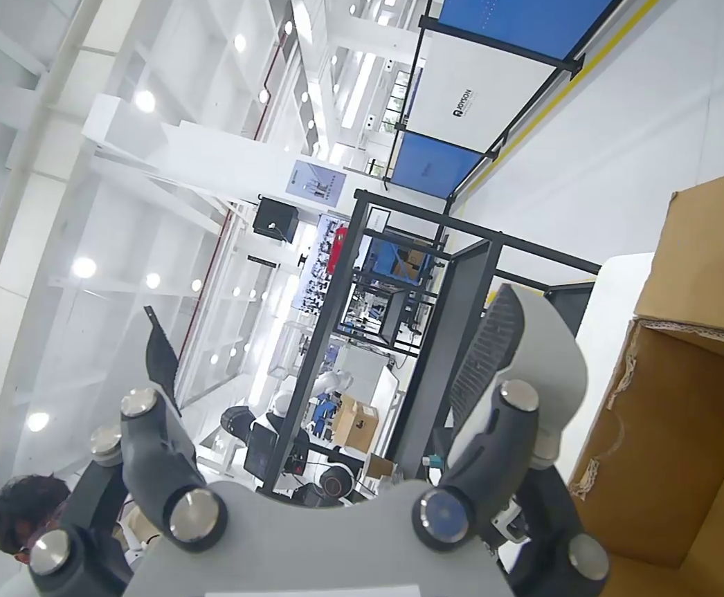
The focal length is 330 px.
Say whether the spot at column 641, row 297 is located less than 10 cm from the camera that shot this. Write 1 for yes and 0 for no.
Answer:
0
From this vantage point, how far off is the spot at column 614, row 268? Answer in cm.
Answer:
About 58.5 cm.
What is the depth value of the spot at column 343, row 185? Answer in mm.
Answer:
It's 3227 mm away.
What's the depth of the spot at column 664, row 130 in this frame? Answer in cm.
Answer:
128.4 cm or so.
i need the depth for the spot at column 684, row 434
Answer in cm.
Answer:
Its depth is about 32.4 cm.
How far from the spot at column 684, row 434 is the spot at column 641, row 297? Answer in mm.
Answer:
139 mm or so.
